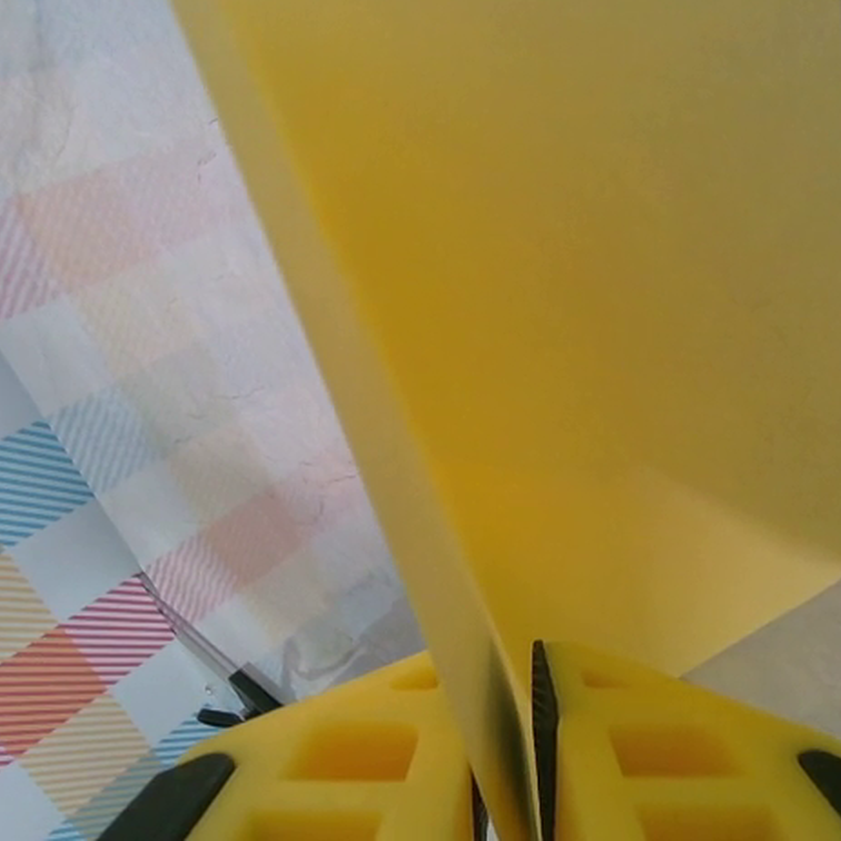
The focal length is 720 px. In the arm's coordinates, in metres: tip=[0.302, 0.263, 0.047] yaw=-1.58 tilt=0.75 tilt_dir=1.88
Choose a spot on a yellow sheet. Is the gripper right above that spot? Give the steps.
Yellow sheet: pixel (558, 197)
Where the gripper would land: (654, 525)
Error right in the image ≈ -0.021 m
Error up in the image ≈ 0.049 m
Image right, in the arm's axes = (cos(yaw), sin(yaw)) = (cos(-1.58), sin(-1.58)) = (-0.009, -1.000)
Image up, in the arm's axes = (-sin(yaw), cos(yaw)) = (1.000, -0.009)
Move = error right × image right + error up × image up = -0.021 × (-0.009, -1.000) + 0.049 × (1.000, -0.009) = (0.049, 0.021) m
Goal = tip + move = (0.302, 0.263) + (0.049, 0.021) = (0.351, 0.284) m
Distance to move = √(0.049² + 0.021²) = 0.053 m
Lined up (within 0.02 m)? 0.053 ≥ 0.02, so no
